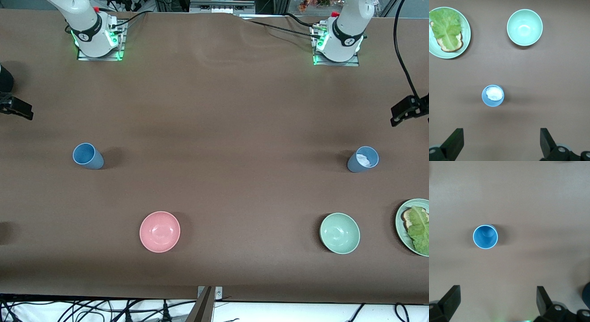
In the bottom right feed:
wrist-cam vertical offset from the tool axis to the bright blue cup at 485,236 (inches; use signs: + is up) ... 1.5
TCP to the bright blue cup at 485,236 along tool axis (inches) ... 14.0
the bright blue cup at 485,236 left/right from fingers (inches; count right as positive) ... -2.9
